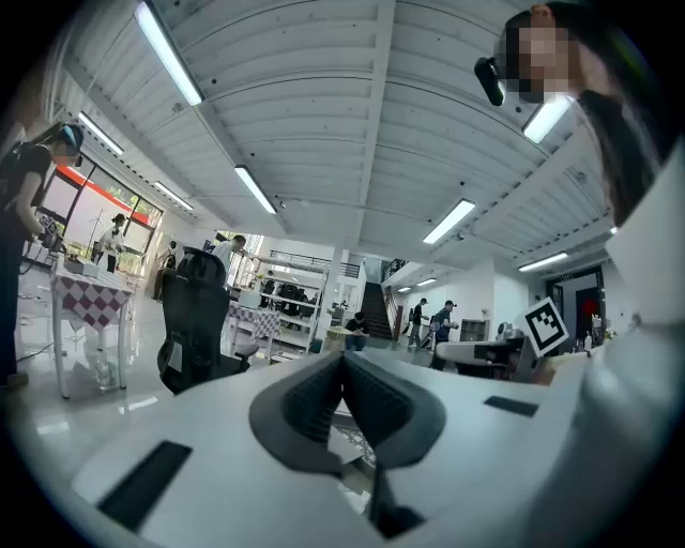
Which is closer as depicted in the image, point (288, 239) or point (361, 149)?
point (361, 149)

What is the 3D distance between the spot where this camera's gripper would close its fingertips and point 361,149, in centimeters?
219.4

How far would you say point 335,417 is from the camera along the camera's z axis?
48.4 centimetres

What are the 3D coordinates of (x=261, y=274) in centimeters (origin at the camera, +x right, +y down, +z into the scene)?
(-124.8, 2.1, 240.4)

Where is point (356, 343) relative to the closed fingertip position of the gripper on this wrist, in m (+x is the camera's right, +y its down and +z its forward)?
(0.346, 1.473, 3.235)

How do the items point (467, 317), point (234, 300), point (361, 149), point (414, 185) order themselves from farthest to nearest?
point (467, 317) > point (234, 300) > point (414, 185) > point (361, 149)

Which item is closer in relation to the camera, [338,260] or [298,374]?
[298,374]

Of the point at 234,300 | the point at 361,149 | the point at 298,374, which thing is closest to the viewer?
the point at 298,374

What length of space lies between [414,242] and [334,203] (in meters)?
2.11

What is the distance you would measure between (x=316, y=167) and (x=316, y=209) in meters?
1.05

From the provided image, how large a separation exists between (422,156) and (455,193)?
2.641 feet

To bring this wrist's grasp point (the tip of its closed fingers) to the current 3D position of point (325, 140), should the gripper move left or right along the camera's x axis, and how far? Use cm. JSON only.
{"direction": "left", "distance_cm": 18.5}

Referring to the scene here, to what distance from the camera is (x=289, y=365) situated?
0.08m

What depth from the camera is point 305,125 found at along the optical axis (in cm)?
143.0

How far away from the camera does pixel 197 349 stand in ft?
2.16

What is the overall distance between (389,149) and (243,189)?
2726mm

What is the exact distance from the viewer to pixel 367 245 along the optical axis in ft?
13.17

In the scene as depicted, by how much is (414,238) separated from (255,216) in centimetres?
388.8

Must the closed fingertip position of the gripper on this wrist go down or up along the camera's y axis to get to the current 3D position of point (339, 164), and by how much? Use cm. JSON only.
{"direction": "up", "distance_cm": 152.9}

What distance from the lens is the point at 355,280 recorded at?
14.420 feet

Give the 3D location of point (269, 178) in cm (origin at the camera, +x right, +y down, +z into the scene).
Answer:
(-120.5, -160.6, 236.5)

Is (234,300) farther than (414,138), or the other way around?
(234,300)

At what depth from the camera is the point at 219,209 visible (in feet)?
11.44

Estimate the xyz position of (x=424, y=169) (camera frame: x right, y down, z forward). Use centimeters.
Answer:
(105.7, -131.3, 170.2)

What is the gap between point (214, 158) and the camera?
1.90 metres

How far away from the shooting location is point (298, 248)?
15.313 ft

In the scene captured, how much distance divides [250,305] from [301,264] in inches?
65.39
